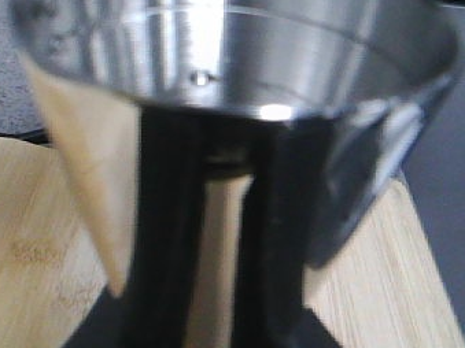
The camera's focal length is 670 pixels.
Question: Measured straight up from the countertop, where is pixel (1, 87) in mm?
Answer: Measured up from the countertop, pixel (1, 87) is at 0 mm.

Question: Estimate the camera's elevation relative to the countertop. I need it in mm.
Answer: The lens's height over the countertop is 195 mm.

